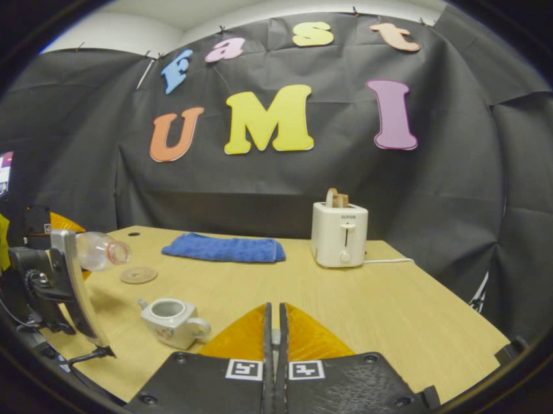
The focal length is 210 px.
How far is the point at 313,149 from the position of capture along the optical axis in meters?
0.753

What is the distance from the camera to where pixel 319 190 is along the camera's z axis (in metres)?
0.764

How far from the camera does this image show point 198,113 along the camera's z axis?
0.956 metres

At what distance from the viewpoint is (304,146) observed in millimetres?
764

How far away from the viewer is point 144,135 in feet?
3.625

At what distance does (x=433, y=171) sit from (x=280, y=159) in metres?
0.577

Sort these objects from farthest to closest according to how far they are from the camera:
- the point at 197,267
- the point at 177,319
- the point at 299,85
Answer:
the point at 299,85 → the point at 197,267 → the point at 177,319

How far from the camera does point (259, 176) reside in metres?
0.842

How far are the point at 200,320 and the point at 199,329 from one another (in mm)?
16

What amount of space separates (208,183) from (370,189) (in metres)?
0.678

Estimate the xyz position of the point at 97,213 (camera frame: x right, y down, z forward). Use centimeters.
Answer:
(-123.0, 0.7, 108.3)

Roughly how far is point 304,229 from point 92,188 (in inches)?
54.78

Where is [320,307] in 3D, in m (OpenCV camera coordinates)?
(0.076, 0.190, 0.317)

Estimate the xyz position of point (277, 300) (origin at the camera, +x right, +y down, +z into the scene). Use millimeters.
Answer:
(2, 186, 347)

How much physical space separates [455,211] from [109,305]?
102.6 cm

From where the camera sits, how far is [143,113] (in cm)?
112.5

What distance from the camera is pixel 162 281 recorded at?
1.279ft

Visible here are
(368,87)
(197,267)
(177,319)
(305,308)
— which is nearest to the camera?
(177,319)

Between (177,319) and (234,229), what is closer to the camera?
(177,319)

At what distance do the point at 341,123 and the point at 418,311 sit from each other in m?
0.699

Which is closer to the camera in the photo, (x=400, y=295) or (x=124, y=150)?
(x=400, y=295)

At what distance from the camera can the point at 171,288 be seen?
363 mm

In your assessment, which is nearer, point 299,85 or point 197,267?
point 197,267
